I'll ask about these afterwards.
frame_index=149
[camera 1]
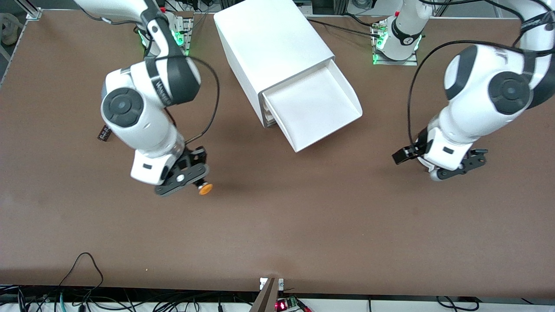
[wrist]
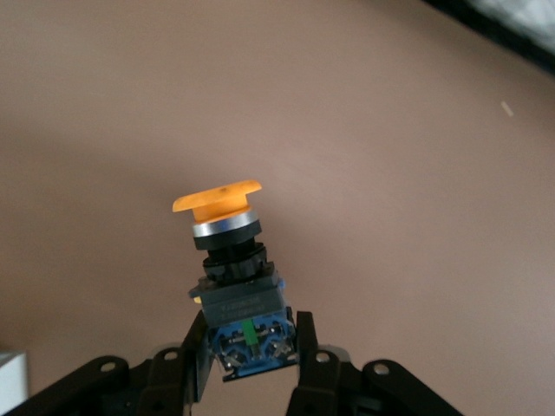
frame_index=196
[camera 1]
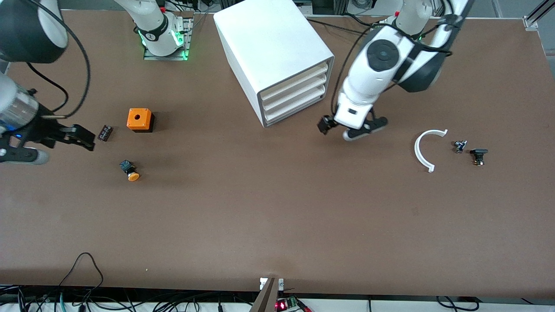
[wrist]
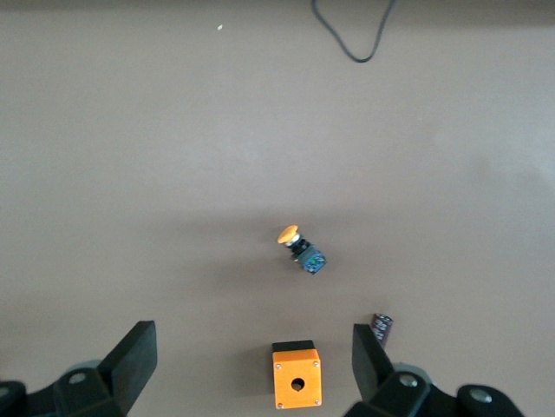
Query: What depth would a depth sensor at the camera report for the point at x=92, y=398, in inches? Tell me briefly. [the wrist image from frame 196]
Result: The depth is 3.8 inches.
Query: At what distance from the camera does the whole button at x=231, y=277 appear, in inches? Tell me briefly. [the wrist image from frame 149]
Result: About 5.4 inches from the camera.
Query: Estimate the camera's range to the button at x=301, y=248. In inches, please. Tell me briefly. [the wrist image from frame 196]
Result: Maybe 21.1 inches.
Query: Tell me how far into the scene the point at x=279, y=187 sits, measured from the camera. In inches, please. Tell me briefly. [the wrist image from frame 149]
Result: Estimated at 16.0 inches.
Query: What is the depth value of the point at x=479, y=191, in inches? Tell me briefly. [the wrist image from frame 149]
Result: Maybe 16.3 inches.
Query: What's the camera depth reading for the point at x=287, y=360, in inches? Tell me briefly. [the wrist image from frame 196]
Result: 20.5 inches from the camera.
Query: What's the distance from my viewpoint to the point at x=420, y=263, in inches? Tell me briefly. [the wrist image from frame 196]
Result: Somewhere near 22.7 inches.
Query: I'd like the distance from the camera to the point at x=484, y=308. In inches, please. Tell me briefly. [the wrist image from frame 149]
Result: Maybe 16.8 inches.
